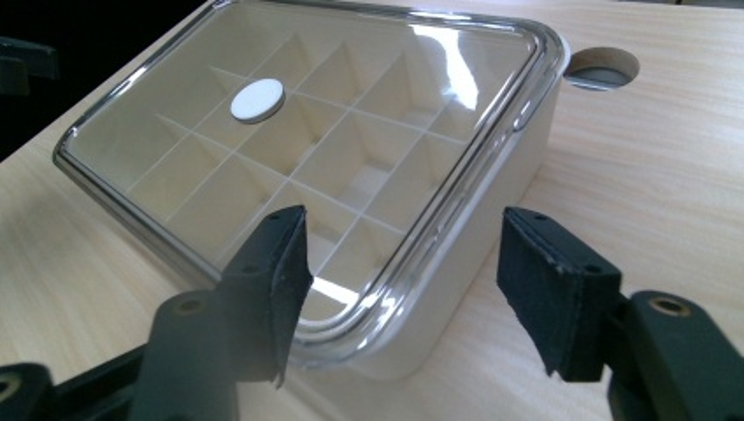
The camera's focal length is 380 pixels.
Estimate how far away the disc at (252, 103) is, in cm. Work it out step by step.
Physical span ≈ 3.3 cm
Opposite edges: (233, 113), (283, 88)
Apparent span = √((283 - 233)² + (113 - 88)²) = 56 px
Depth = focal length · physical span / apparent span = 380 · 3.3 / 56 = 22.4 cm
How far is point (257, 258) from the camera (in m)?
0.077
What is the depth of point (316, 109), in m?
0.271
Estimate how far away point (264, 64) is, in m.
0.311
